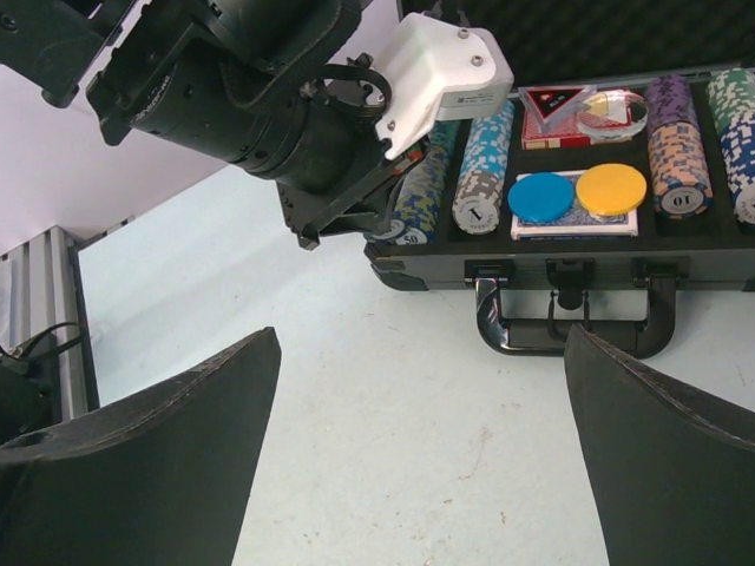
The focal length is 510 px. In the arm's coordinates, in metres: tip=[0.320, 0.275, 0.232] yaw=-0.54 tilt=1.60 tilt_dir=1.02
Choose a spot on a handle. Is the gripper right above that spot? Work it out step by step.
Handle: at (519, 336)
Spot straight below the gripper: (513, 537)
Error right in the image ≈ 0.021 m
Error up in the image ≈ 0.129 m
Image right, in the arm's axes = (cos(yaw), sin(yaw)) = (cos(-0.54), sin(-0.54)) = (0.858, -0.514)
Image up, in the arm's axes = (-sin(yaw), cos(yaw)) = (0.514, 0.858)
Move = error right × image right + error up × image up = 0.021 × (0.858, -0.514) + 0.129 × (0.514, 0.858) = (0.084, 0.100) m
Target = tip + move = (0.320, 0.275) + (0.084, 0.100) = (0.404, 0.375) m
Length of the move = √(0.084² + 0.100²) = 0.131 m
Lined up (within 0.02 m)? 0.131 ≥ 0.02, so no
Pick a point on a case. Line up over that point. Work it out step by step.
Case: at (614, 44)
Spot straight below the gripper: (513, 537)
Error right in the image ≈ 0.151 m
Error up in the image ≈ 0.395 m
Image right, in the arm's axes = (cos(yaw), sin(yaw)) = (cos(-0.54), sin(-0.54)) = (0.858, -0.514)
Image up, in the arm's axes = (-sin(yaw), cos(yaw)) = (0.514, 0.858)
Move = error right × image right + error up × image up = 0.151 × (0.858, -0.514) + 0.395 × (0.514, 0.858) = (0.333, 0.261) m
Target = tip + move = (0.320, 0.275) + (0.333, 0.261) = (0.653, 0.536) m
Length of the move = √(0.333² + 0.261²) = 0.423 m
Lined up already (within 0.02 m)? 0.423 ≥ 0.02, so no
